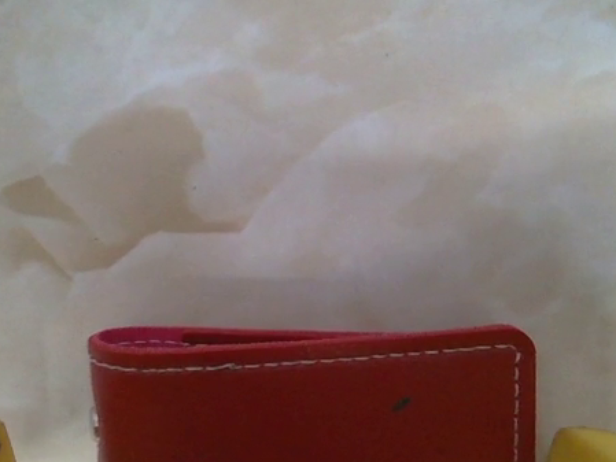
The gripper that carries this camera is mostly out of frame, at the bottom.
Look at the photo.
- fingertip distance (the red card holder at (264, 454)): 8 mm.
